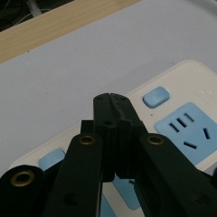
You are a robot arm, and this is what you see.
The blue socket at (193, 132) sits 125 millimeters from the camera.
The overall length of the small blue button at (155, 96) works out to 18 millimeters.
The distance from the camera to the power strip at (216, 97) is 135 millimeters.
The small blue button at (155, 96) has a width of 12 millimeters.
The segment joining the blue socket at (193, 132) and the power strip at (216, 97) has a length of 33 millimeters.
